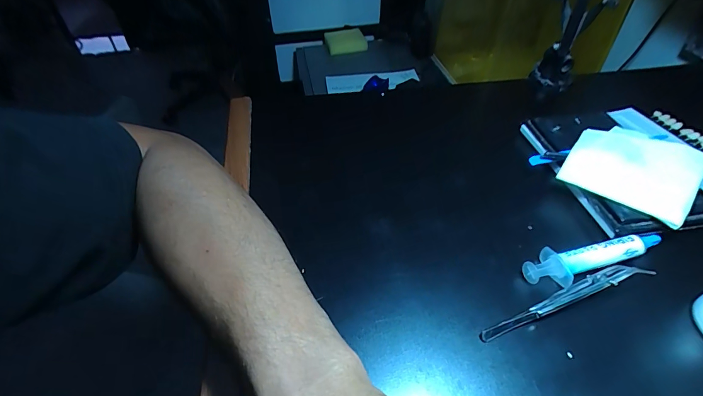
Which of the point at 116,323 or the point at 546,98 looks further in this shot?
the point at 116,323

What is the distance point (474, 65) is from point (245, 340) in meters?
0.702

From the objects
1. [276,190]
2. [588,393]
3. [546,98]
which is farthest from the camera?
[276,190]

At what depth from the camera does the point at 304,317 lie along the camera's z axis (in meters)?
0.197

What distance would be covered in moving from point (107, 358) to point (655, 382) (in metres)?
1.076

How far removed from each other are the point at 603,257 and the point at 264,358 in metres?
0.249

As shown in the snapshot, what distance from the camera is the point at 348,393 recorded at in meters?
0.168

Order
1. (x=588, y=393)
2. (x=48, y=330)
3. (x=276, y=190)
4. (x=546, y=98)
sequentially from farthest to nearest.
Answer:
1. (x=48, y=330)
2. (x=276, y=190)
3. (x=546, y=98)
4. (x=588, y=393)

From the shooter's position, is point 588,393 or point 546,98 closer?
point 588,393

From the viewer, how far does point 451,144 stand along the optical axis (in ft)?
1.925

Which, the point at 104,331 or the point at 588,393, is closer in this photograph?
the point at 588,393

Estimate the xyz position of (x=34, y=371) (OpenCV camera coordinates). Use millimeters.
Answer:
(-713, 390, 847)

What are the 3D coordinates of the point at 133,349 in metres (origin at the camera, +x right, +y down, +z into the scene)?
(-0.548, 0.379, 0.945)

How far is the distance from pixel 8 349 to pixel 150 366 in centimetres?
29.2

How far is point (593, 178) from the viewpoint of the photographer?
12.41 inches

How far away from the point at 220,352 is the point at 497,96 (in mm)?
469

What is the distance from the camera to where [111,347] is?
0.926 meters

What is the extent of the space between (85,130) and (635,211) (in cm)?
41.0

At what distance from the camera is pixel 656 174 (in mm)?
310

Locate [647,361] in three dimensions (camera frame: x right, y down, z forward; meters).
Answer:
(0.198, 0.109, 0.252)

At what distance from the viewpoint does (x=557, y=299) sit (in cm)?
26.2

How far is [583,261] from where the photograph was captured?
273 millimetres

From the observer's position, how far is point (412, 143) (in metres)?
0.562
